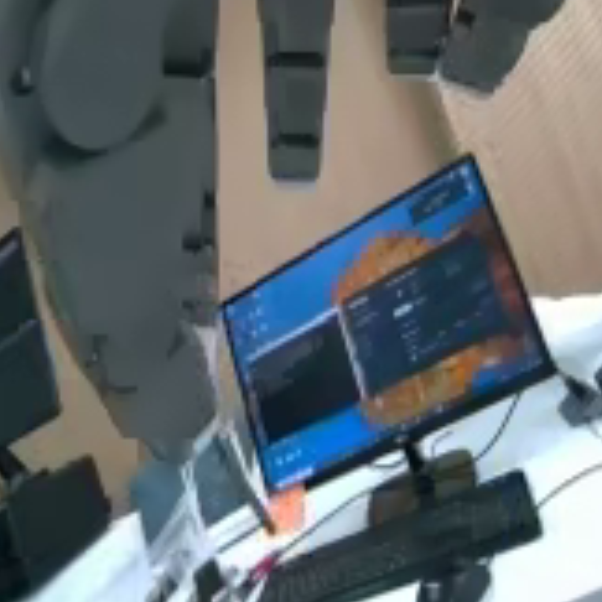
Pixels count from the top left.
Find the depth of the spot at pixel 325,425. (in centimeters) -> 98.5 cm
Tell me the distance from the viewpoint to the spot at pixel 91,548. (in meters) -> 1.096 m
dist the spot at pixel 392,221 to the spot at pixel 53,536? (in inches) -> 33.1 in
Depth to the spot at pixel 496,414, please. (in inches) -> 43.9 in
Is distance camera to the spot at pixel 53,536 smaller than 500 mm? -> No
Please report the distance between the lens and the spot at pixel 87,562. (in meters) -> 1.062 m
